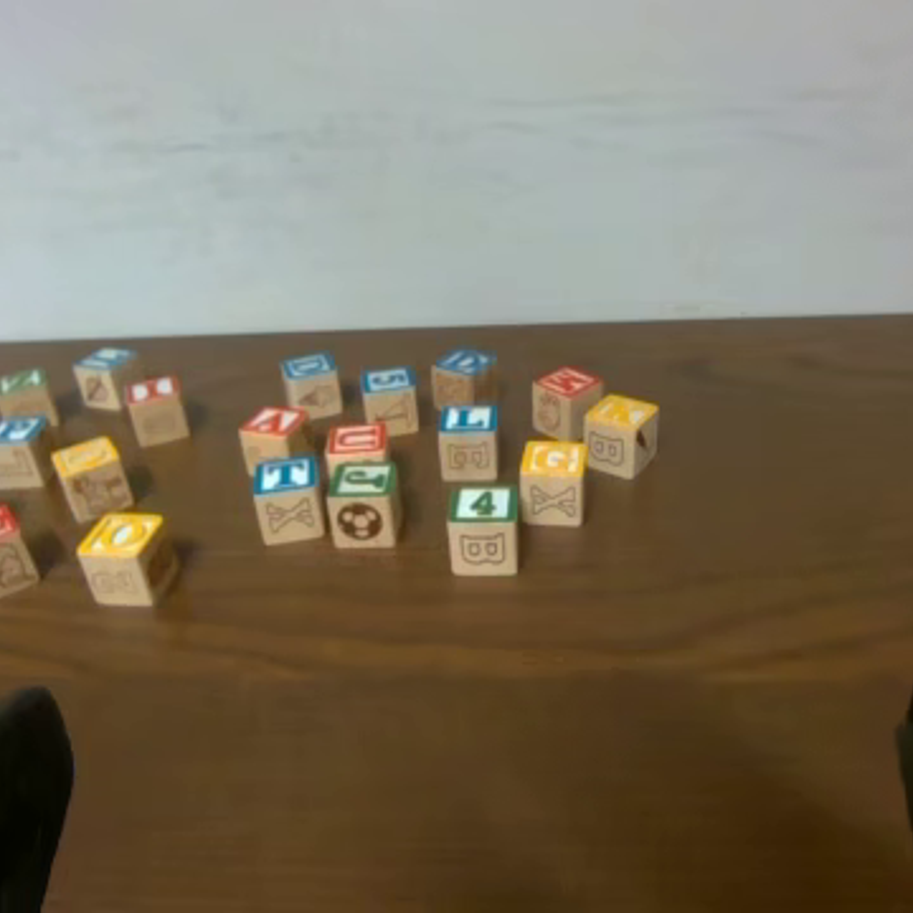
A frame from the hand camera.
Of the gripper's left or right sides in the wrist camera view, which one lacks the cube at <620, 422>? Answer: left
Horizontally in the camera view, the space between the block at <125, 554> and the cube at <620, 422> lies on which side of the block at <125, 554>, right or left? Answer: right
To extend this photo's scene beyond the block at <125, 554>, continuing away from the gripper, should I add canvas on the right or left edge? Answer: left
